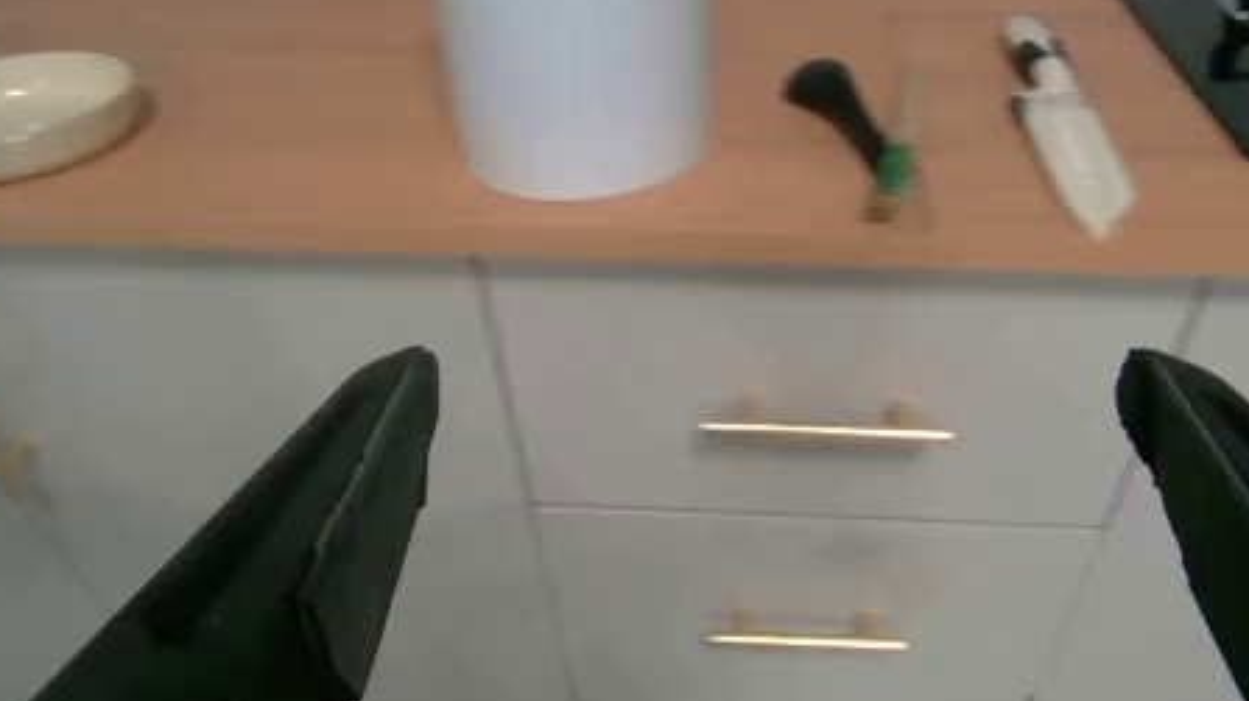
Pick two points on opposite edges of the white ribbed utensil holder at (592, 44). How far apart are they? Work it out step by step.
True span ≈ 12.9 cm
Edge pixels: (443, 48), (708, 42)
Span in pixels = √((708 − 443)² + (48 − 42)²) = 265 px
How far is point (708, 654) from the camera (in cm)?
70.5
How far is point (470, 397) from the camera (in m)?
0.529
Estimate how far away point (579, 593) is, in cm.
65.6
